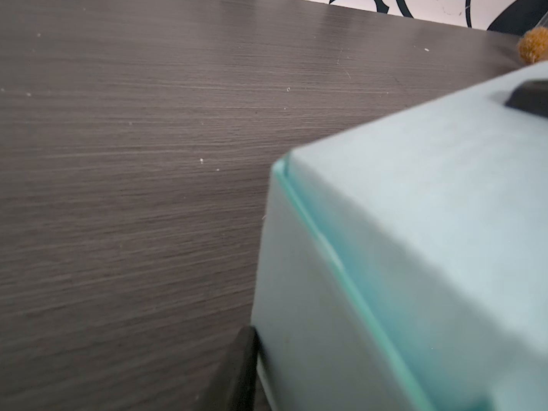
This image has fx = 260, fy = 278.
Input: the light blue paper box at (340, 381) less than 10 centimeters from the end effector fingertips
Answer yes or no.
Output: Yes
